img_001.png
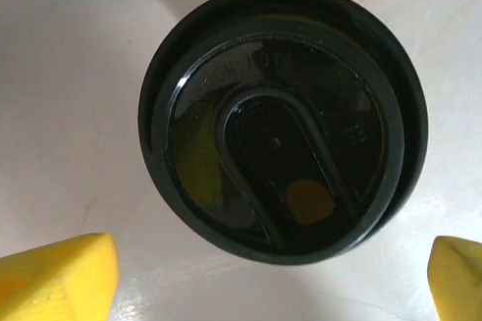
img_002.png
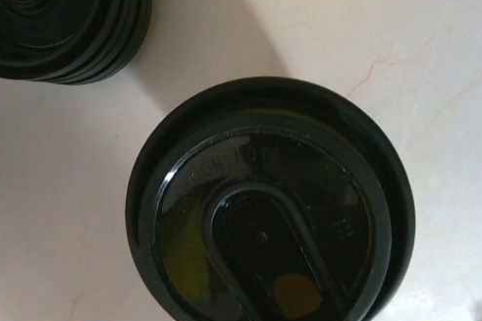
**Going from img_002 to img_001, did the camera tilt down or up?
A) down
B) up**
A

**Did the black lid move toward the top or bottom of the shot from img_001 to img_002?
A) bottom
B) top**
A

